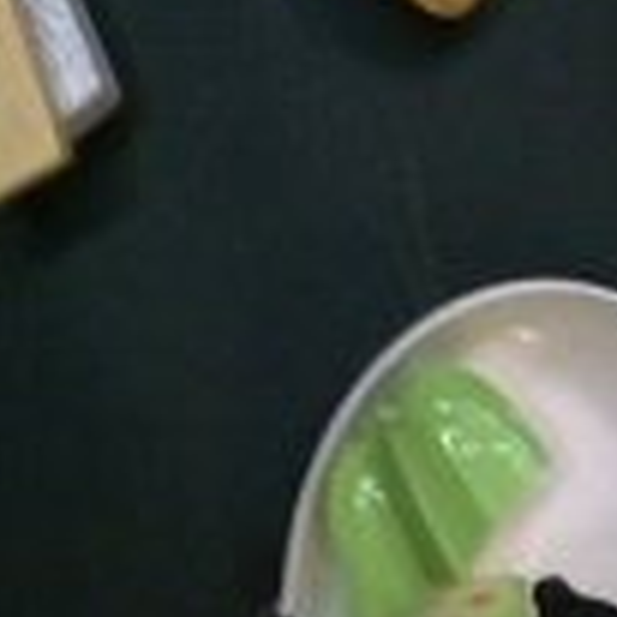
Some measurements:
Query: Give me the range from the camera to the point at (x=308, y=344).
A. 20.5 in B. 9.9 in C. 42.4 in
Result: B
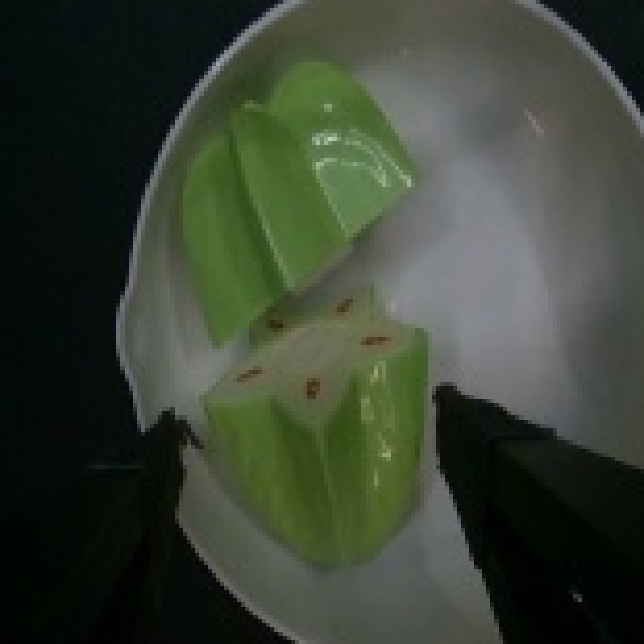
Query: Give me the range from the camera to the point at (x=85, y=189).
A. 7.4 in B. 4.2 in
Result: A
